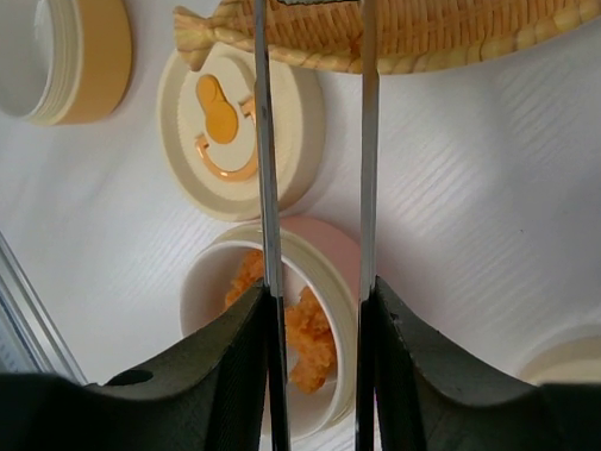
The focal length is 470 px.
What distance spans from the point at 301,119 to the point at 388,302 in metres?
0.144

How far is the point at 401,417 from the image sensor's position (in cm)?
8.9

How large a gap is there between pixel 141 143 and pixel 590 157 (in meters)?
0.285

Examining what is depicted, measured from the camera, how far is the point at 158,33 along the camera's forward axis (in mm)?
311

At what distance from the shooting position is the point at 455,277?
8.96 inches

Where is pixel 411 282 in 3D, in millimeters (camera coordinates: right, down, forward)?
(58, 30, 242)

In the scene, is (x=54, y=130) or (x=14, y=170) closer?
(x=54, y=130)

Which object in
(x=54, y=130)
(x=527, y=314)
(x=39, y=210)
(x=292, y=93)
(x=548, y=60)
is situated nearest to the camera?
(x=548, y=60)

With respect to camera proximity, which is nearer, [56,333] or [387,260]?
[387,260]

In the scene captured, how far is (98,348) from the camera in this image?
1.425 feet

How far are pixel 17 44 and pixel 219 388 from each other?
385 mm

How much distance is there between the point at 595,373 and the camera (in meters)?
0.185

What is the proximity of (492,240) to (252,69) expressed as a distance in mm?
155

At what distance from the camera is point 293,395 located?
26.6 cm

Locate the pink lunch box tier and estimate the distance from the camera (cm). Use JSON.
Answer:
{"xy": [332, 246], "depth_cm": 23.3}

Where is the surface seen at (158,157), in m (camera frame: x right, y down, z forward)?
(-0.099, -0.048, 0.335)

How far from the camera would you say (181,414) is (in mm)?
57

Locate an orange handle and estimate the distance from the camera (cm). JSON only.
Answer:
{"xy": [224, 119], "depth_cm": 27.0}

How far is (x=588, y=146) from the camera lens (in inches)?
7.23
